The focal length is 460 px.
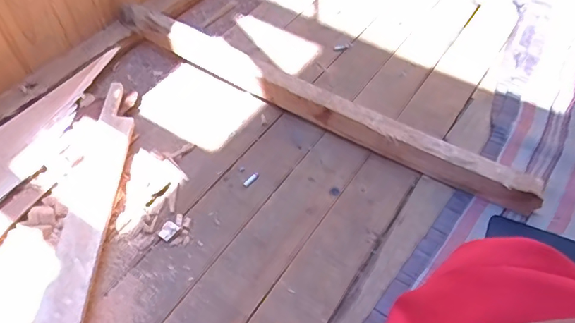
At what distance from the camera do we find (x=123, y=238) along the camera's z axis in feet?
2.165

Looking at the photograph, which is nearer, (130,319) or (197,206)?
(130,319)

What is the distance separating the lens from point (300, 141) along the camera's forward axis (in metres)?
0.778

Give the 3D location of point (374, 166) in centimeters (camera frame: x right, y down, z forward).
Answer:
(14.0, 0.7, 74.1)

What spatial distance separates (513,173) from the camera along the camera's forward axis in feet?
2.145

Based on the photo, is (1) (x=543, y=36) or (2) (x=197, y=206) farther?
(1) (x=543, y=36)

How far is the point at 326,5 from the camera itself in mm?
1140

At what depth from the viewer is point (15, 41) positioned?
2.584 feet

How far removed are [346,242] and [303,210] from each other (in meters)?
0.084

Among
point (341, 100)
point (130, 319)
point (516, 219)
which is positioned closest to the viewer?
point (130, 319)

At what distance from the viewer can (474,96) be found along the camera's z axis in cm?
83.8

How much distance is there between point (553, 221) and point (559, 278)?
0.244 meters

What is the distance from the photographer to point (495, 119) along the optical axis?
77.6 cm

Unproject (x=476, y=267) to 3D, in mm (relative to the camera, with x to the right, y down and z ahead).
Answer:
(184, 103, 448)

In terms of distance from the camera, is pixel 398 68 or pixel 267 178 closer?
pixel 267 178

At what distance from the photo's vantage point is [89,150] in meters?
0.728

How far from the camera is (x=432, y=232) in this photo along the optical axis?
25.55 inches

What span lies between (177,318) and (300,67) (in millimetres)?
523

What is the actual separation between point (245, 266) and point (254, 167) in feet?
0.552

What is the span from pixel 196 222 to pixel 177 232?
3.1 cm

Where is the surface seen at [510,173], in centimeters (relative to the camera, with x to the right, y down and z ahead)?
(31.7, 1.8, 65.1)

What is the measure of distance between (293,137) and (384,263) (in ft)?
0.867

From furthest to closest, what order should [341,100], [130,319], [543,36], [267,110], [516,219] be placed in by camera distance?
[543,36]
[267,110]
[341,100]
[516,219]
[130,319]
